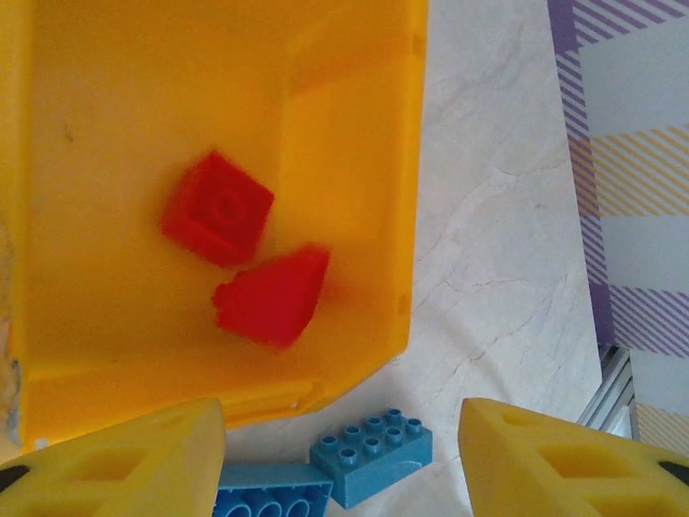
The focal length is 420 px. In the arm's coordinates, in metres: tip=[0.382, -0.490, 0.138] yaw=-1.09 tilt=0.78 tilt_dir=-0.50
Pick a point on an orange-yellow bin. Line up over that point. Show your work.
Orange-yellow bin: pixel (355, 129)
Where the gripper would land: (178, 335)
Error right in the image ≈ 0.051 m
Error up in the image ≈ 0.081 m
Image right, in the arm's axes = (cos(yaw), sin(yaw)) = (cos(-1.09), sin(-1.09)) = (0.462, -0.887)
Image up, in the arm's axes = (-sin(yaw), cos(yaw)) = (0.887, 0.462)
Move = error right × image right + error up × image up = 0.051 × (0.462, -0.887) + 0.081 × (0.887, 0.462) = (0.095, -0.008) m
New position = tip + move = (0.382, -0.490) + (0.095, -0.008) = (0.477, -0.498) m
Distance to move = √(0.095² + (-0.008)²) = 0.095 m
Lined up before the move (within 0.02 m)? 0.095 ≥ 0.02, so no
